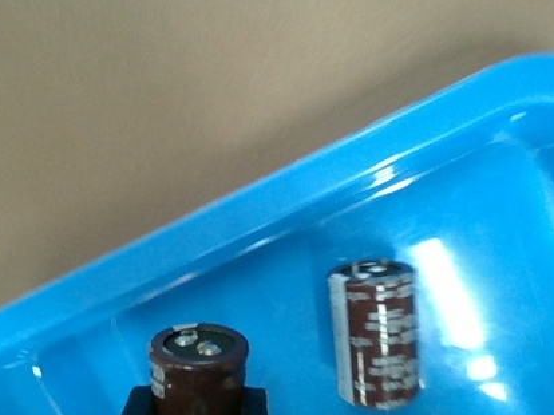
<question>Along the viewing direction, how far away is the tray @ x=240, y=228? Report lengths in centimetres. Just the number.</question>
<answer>17.0</answer>
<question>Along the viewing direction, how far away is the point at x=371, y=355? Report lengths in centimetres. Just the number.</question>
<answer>17.6</answer>
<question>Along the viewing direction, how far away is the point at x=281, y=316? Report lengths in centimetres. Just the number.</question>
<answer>20.4</answer>
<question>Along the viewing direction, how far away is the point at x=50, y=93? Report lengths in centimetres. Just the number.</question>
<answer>20.0</answer>
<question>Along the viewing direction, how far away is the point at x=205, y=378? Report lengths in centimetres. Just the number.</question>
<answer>13.6</answer>
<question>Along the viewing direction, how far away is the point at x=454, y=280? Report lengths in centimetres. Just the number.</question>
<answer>20.0</answer>
